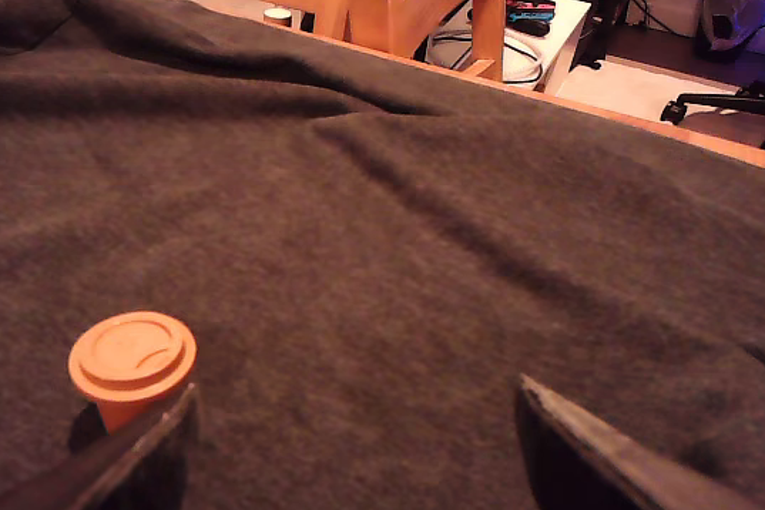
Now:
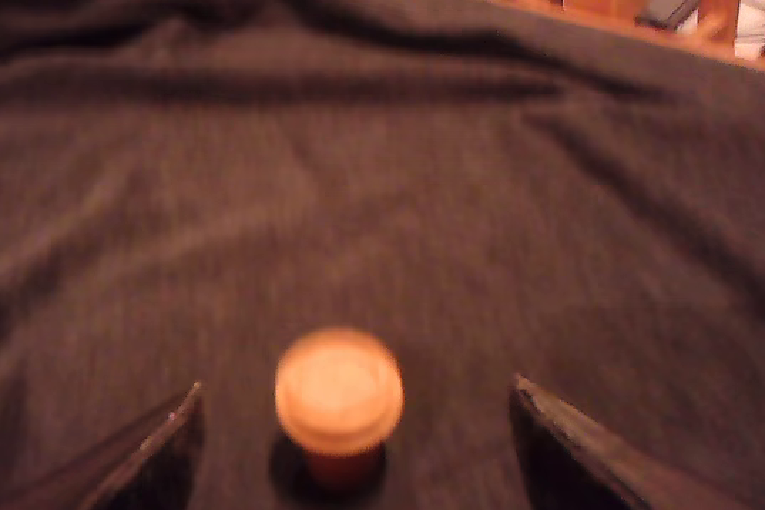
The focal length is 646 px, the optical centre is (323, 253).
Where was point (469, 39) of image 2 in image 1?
[264, 62]
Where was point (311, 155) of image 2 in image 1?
[113, 162]
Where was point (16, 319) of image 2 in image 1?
out of view
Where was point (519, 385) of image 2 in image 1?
on the gripper
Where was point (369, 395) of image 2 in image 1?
[164, 350]
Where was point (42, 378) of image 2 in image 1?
out of view
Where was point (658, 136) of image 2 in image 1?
[422, 141]
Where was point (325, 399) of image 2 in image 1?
[119, 357]
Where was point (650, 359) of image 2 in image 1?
[418, 316]
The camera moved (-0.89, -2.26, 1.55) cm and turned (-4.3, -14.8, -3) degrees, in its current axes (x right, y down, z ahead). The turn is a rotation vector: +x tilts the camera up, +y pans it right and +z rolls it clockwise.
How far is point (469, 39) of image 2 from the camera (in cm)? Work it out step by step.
In image 1: (264, 62)
Lens distortion: small
Corrected for the turn = (264, 62) rotated by (4.3, 14.8, 3) degrees = (445, 7)
Shift in y = 7 - 39 = -32 px
Pixels from centre = 7 - 253 = -246 px
Depth = (focal length · move down - pixels from centre · move ahead) / shift = (646 · (-2.26) - (-246) · 1.55) / (-32) = (-1459.96 - (-381.3)) / (-32) = -1078.66 / (-32) = 33.7 cm
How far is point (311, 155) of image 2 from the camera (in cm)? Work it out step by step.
In image 1: (113, 162)
Lens distortion: small
Corrected for the turn = (113, 162) rotated by (4.3, 14.8, 3) degrees = (291, 111)
Shift in y = 111 - 155 = -44 px
Pixels from centre = 111 - 253 = -142 px
Depth = (focal length · move down - pixels from centre · move ahead) / shift = (646 · (-2.26) - (-142) · 1.55) / (-44) = (-1459.96 - (-220.1)) / (-44) = -1239.86 / (-44) = 28.2 cm
